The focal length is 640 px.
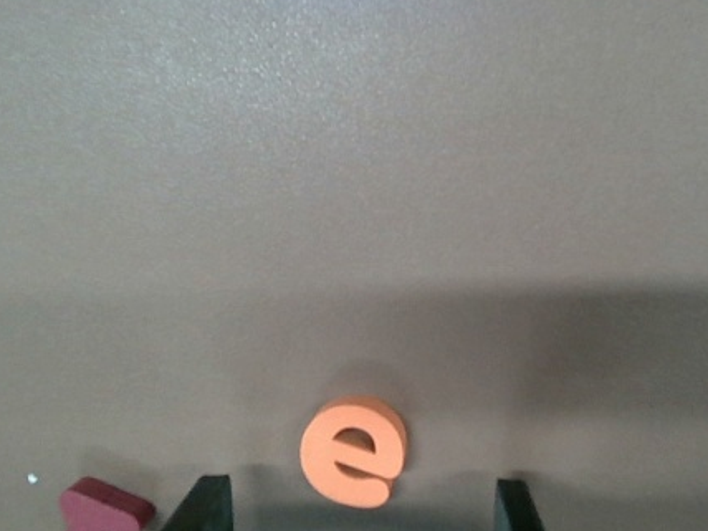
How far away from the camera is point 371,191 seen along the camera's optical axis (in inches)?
6.08

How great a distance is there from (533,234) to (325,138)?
0.055 metres

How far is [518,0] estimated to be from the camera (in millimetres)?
144

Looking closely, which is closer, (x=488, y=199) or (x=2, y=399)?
(x=488, y=199)

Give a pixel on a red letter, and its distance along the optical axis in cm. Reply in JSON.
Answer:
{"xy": [96, 523], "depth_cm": 16.8}

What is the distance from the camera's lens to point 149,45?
15.9 cm

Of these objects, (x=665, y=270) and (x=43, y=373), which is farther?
(x=43, y=373)

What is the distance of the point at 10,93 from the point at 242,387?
0.307ft

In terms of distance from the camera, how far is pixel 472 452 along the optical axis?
0.158 metres

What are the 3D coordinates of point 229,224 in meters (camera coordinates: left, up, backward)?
(0.030, 0.010, -0.161)

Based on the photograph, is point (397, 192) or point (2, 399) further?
point (2, 399)

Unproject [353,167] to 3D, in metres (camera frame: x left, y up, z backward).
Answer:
(0.000, 0.023, -0.155)

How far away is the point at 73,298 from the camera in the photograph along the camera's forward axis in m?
0.170

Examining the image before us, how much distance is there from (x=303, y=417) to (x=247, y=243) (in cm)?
4.6

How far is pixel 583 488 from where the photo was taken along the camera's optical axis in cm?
15.4

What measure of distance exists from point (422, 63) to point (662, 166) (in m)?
0.061

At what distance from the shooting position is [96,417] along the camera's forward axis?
0.569 ft

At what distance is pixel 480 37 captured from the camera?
14.6 cm
